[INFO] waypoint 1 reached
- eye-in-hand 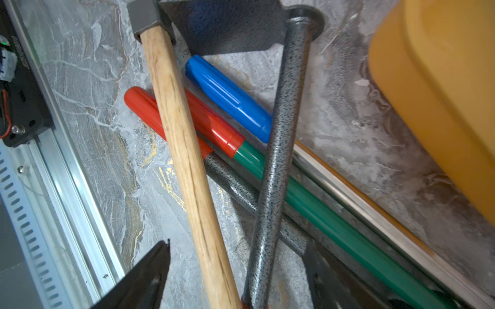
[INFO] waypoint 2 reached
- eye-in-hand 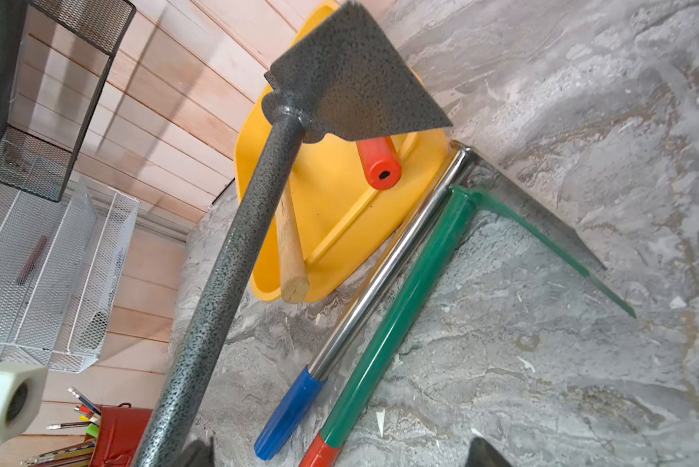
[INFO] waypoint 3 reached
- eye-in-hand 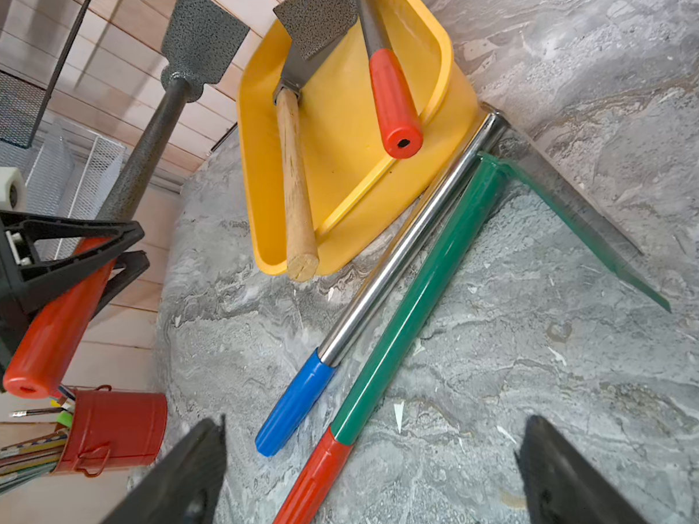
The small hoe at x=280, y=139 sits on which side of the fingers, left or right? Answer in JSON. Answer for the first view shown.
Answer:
{"answer": "right"}
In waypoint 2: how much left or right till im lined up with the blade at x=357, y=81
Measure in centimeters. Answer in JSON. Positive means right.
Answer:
{"right_cm": 0.7}
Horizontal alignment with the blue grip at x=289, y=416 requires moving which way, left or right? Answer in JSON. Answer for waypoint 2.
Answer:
{"answer": "left"}
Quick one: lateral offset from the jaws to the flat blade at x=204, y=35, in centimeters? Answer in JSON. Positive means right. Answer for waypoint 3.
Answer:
{"right_cm": -19.0}
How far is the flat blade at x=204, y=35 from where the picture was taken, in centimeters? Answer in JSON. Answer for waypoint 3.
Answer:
{"answer_cm": 42.7}
